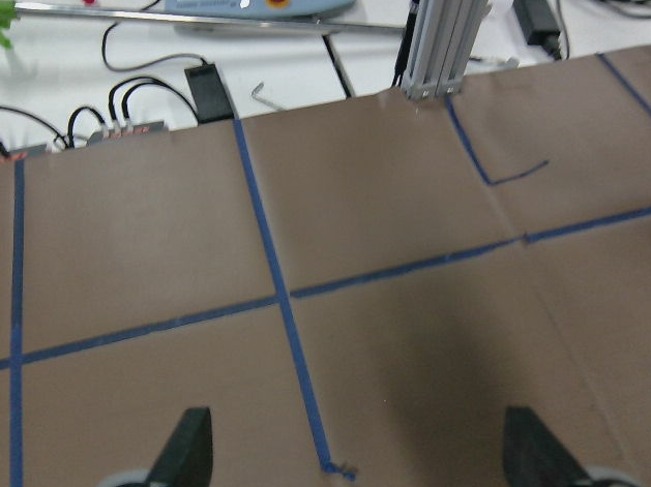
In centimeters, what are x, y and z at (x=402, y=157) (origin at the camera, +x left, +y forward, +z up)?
(-8.5, 53.6, 9.6)

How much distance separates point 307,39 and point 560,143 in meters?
0.402

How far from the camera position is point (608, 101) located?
586mm

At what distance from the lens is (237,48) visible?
0.723 meters

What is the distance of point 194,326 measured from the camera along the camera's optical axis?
438 mm

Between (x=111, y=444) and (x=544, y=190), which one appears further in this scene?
(x=544, y=190)

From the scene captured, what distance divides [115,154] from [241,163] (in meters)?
0.140

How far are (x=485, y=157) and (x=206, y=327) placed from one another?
1.152 ft

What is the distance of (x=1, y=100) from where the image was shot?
2.147 ft

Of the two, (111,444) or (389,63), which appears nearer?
(111,444)

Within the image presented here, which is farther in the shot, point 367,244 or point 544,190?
point 544,190

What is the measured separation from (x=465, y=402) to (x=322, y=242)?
198 mm

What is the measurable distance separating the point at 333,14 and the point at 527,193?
0.444 meters

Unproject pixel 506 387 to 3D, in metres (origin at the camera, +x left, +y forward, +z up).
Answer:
(-0.158, 0.418, -0.126)

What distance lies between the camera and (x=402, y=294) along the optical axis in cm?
45.7

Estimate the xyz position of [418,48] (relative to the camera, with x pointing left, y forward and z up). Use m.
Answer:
(-0.099, 0.512, 0.208)

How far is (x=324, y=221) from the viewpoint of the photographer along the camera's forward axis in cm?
49.3

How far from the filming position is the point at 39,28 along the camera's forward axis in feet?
2.409

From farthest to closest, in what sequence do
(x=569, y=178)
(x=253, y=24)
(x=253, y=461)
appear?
(x=253, y=24)
(x=569, y=178)
(x=253, y=461)

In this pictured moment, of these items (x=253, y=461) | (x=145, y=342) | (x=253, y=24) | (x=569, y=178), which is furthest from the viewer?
(x=253, y=24)

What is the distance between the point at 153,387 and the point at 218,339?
0.218ft

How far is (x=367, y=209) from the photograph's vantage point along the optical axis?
0.502 meters

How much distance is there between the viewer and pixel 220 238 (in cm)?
48.1
